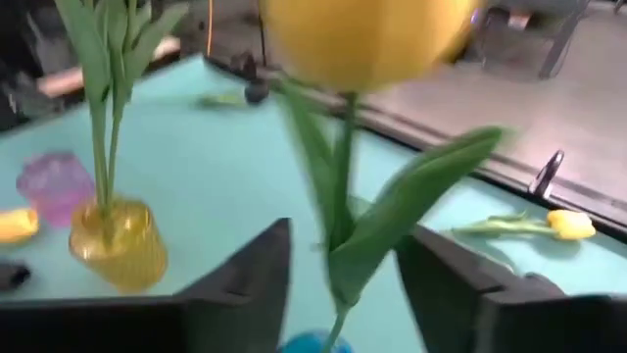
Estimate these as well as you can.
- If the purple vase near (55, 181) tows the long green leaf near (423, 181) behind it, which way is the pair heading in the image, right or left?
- left
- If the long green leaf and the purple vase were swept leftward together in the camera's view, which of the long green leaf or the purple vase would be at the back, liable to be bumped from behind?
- the long green leaf
